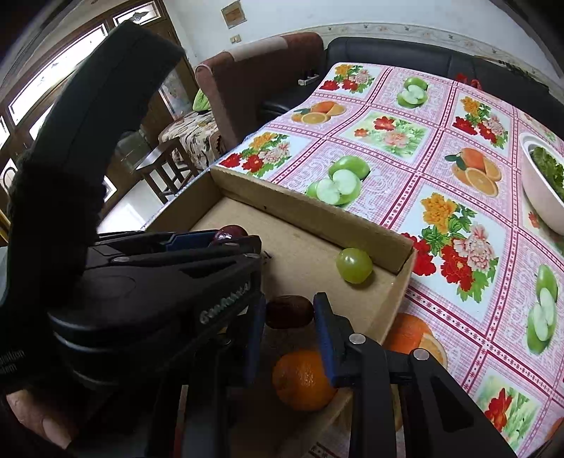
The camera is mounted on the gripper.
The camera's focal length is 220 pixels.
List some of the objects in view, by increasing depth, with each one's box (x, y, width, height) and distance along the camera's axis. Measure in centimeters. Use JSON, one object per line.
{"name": "orange tangerine", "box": [272, 350, 65, 61], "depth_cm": 9.0}
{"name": "green grape", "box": [336, 248, 36, 36], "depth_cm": 13.5}
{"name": "orange tangerine", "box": [451, 164, 21, 22], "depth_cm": 17.4}
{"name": "cardboard box", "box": [147, 166, 269, 292], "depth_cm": 17.5}
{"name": "orange tangerine", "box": [301, 112, 28, 12], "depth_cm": 29.1}
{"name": "orange tangerine", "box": [311, 101, 26, 12], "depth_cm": 30.7}
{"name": "brown armchair", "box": [195, 32, 129, 119], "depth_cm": 92.4}
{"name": "wooden stool", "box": [136, 138, 63, 66], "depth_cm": 128.1}

